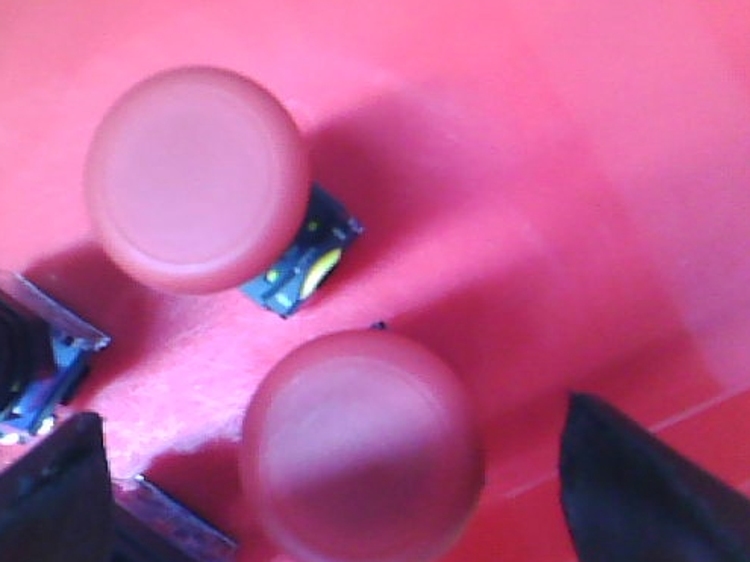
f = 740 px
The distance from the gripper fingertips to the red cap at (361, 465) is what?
0.5 centimetres
